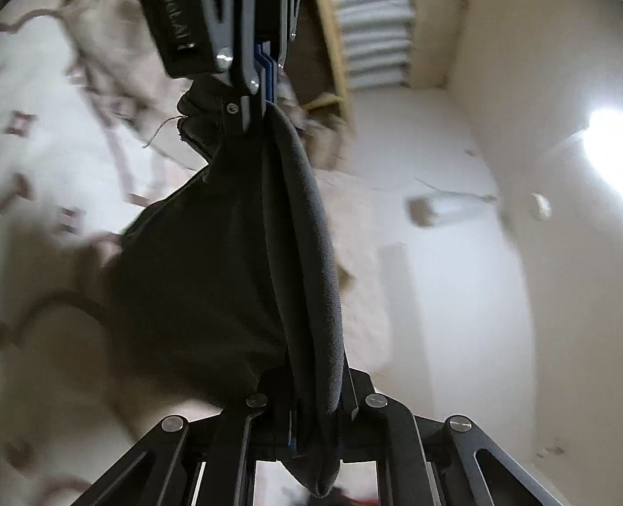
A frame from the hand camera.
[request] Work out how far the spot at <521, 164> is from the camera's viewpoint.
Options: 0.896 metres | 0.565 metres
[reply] 0.896 metres
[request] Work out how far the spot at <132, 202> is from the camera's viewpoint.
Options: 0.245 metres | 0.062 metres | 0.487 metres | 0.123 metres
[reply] 0.245 metres
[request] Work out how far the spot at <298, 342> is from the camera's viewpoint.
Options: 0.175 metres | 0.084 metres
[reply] 0.084 metres
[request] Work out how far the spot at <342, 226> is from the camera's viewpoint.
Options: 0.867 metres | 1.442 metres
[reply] 0.867 metres
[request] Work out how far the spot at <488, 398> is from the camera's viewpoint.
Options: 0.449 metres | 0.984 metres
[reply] 0.984 metres
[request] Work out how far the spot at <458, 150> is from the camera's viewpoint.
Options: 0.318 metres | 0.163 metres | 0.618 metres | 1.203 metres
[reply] 1.203 metres
